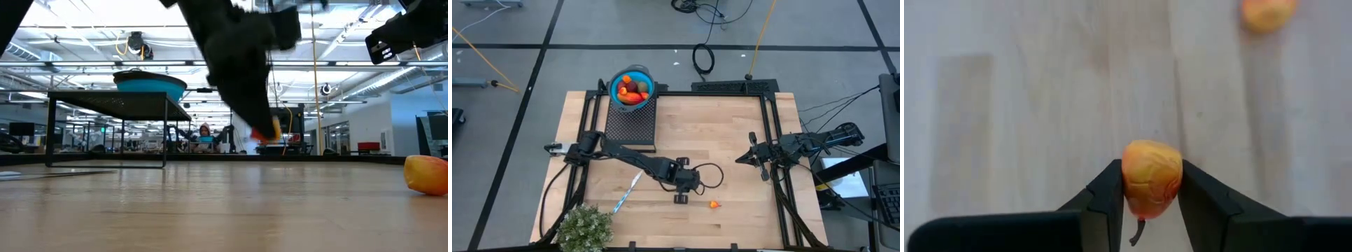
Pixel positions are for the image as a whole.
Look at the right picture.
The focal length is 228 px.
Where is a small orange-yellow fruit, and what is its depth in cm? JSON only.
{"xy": [1150, 177], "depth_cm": 8.8}
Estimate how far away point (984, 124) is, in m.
0.17
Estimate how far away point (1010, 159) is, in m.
0.16
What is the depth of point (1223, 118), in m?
0.15
